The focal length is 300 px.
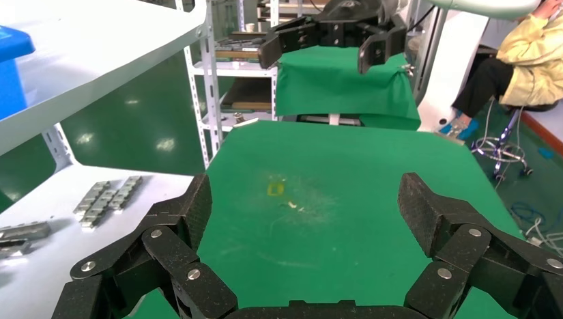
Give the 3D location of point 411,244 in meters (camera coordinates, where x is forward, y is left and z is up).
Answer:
(0.480, -0.213, -0.139)

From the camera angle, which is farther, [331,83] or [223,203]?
[331,83]

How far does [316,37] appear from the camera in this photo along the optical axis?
0.333 metres

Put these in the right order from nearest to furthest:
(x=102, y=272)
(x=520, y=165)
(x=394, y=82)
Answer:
(x=102, y=272) < (x=394, y=82) < (x=520, y=165)

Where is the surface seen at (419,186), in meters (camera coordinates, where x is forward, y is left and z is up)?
(0.137, -0.064, -0.013)

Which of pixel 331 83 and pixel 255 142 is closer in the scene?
pixel 255 142

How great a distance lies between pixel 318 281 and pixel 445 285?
374mm

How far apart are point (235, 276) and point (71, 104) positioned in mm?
297

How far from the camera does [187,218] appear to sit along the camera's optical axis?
11.9 cm

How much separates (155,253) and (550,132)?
3.219 m

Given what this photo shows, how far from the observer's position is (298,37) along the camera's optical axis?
0.327 m

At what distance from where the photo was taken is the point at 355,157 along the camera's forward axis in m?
0.682

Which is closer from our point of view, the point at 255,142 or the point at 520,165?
the point at 255,142

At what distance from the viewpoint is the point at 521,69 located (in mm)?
1582

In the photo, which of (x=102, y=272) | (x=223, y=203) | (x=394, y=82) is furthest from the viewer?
(x=394, y=82)

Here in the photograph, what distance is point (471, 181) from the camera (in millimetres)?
617

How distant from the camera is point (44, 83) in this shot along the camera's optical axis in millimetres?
318

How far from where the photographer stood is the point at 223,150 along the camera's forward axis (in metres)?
0.692

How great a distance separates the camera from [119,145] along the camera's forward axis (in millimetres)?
2090

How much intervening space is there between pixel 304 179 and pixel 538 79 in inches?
67.20

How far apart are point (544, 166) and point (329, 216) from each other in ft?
7.994

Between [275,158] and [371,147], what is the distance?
23.7 centimetres

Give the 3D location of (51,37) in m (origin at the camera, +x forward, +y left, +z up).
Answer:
(0.420, 0.325, 0.172)
